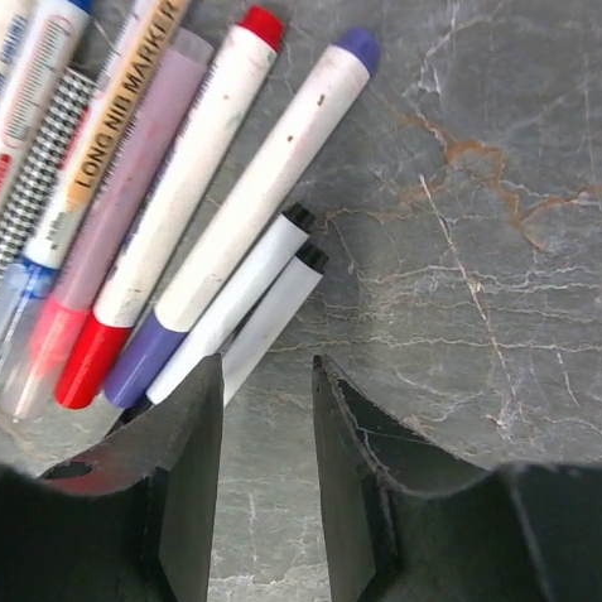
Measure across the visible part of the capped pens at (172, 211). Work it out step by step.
Physical size ≈ 1.2 cm
Opposite edges: (149, 200), (190, 221)
Size in pixels = √((190 − 149)² + (221 − 200)²) = 46 px
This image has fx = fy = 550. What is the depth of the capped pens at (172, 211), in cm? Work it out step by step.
Depth = focal length × physical size / size in pixels = 550 × 1.2 / 46 = 14.3 cm
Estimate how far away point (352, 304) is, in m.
0.161
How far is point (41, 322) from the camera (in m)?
0.157
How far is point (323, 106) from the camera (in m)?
0.138
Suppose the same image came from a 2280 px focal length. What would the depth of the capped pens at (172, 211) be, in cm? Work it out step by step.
Depth = focal length × physical size / size in pixels = 2280 × 1.2 / 46 = 59.5 cm
